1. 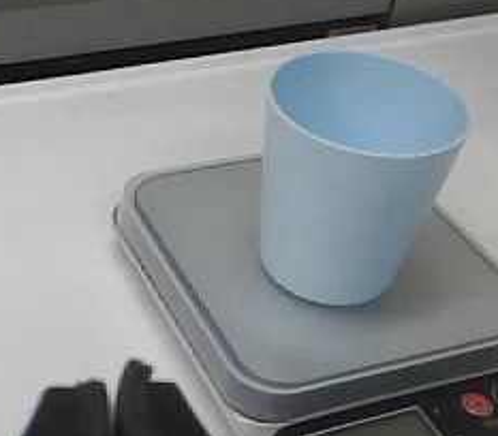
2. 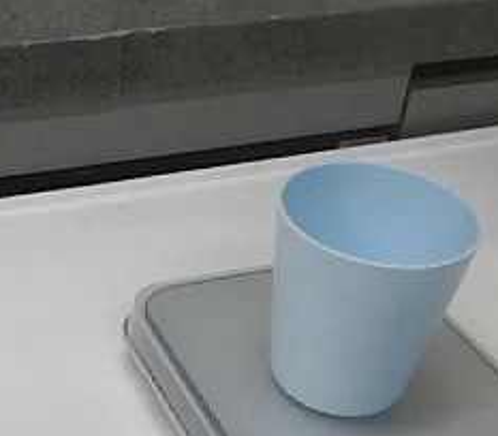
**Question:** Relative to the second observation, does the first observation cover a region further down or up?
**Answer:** down

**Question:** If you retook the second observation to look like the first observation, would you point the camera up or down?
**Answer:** down

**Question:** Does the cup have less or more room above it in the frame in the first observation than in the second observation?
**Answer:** less

